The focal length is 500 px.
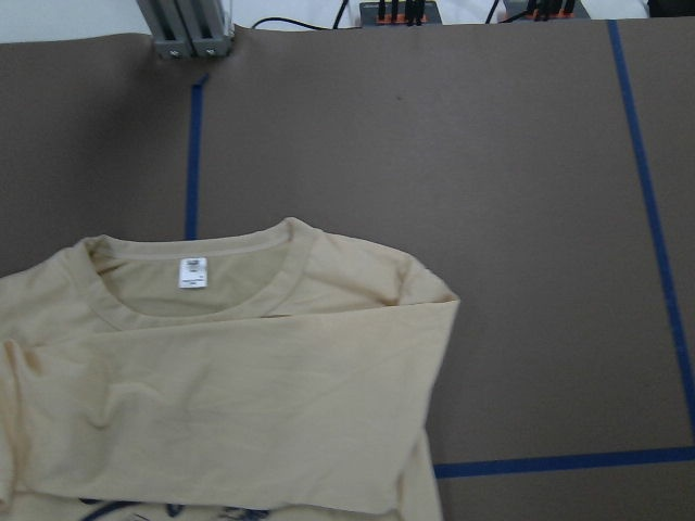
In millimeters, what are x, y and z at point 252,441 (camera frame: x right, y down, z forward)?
(-72, 137, 376)

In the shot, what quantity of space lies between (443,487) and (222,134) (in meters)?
0.343

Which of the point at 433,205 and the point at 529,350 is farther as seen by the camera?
the point at 433,205

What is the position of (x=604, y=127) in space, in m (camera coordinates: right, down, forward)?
(0.233, -0.120, 0.457)

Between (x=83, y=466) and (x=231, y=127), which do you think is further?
(x=231, y=127)

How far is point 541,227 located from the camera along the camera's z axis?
16.91 inches

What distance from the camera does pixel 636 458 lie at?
0.380 meters

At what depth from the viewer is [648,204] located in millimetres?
437

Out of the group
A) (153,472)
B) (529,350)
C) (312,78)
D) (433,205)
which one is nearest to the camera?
(153,472)

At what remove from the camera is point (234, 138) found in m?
0.445

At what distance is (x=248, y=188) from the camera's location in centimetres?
43.2

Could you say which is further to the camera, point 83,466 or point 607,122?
point 607,122

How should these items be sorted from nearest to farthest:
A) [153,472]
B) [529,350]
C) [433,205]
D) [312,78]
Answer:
[153,472] < [529,350] < [433,205] < [312,78]

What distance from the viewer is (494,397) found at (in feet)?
1.280

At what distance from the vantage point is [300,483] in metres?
0.368

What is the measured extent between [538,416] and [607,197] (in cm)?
20.0

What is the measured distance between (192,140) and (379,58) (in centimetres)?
18.9

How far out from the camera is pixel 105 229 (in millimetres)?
419

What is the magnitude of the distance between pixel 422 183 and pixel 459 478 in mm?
238

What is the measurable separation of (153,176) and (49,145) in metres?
0.097

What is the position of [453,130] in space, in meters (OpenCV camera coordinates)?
(0.094, -0.116, 0.453)

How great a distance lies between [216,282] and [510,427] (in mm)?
257

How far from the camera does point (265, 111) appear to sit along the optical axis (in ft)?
1.486
